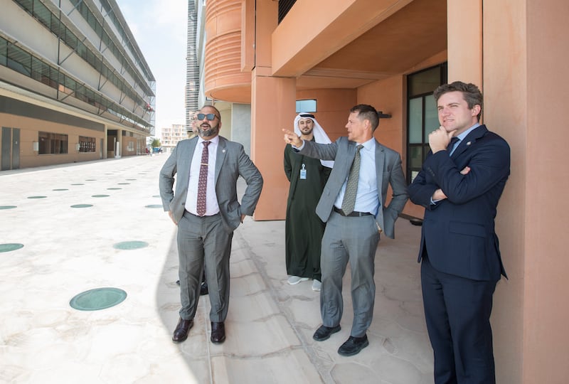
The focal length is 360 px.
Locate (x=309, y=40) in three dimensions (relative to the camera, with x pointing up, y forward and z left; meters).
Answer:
(2.28, 5.44, -0.37)

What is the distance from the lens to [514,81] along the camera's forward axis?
193 centimetres

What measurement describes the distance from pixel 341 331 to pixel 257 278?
150 cm

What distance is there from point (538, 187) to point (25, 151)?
2666cm

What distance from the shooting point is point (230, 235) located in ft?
10.00

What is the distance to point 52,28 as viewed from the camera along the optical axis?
76.3 ft

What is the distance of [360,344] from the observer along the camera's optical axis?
2.80 m

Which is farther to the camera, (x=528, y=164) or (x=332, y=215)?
(x=332, y=215)

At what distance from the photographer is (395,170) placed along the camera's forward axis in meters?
2.81

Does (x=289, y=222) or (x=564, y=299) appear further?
(x=289, y=222)

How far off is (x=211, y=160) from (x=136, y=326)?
1560 mm

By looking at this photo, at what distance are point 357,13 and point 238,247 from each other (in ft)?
12.0

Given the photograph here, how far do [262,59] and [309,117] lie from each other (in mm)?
4623

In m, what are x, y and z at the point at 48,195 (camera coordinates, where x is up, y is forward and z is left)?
(-0.12, 10.71, 7.00)

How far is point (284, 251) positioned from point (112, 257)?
95.4 inches

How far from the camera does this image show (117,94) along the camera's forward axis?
4169 cm

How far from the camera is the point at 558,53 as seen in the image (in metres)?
1.92

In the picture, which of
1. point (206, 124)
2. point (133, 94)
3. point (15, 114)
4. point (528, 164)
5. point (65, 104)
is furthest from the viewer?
point (133, 94)

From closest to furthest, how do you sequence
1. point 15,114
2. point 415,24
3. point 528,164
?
point 528,164 → point 415,24 → point 15,114

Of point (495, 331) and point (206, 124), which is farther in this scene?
point (206, 124)

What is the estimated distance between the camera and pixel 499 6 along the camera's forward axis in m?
2.01

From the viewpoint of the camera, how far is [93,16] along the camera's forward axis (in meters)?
31.5

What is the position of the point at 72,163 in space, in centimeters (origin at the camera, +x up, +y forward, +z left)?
(240, 3006, 1762)
